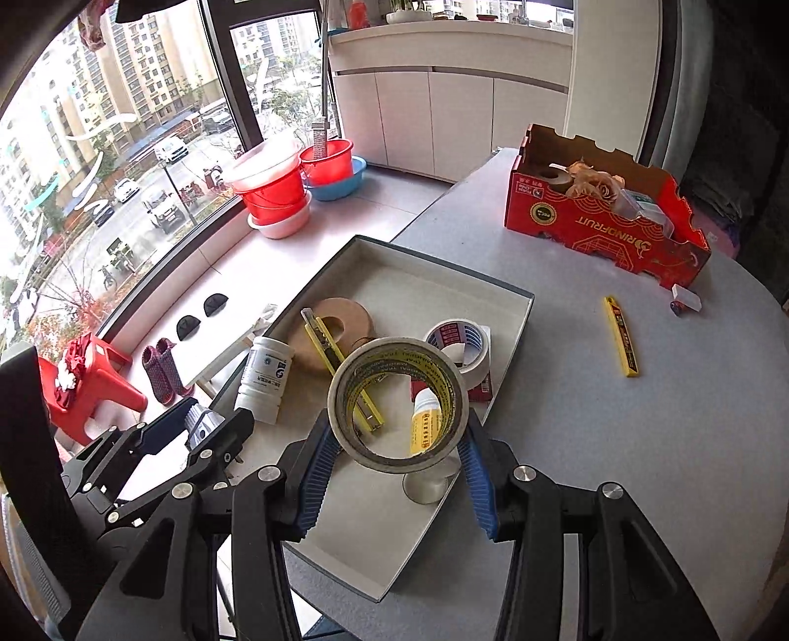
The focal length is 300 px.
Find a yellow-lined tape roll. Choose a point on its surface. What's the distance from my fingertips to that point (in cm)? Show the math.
Where the fingertips would meet: pixel (400, 421), depth ≈ 12.9 cm
Yellow-lined tape roll: pixel (409, 357), depth ≈ 11.5 cm
Ahead = object depth - fingertip depth = 11.5 - 12.9 = -1.4 cm
Right of the fingertips ≈ 0.3 cm
Down from the fingertips ≈ -2.9 cm
Straight-line distance = √(ahead² + right² + down²) = √((-1.4)² + 0.3² + (-2.9)²) = 3.2 cm
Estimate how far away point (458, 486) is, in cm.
21.4
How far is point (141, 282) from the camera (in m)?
1.03
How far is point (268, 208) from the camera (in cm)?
115.2
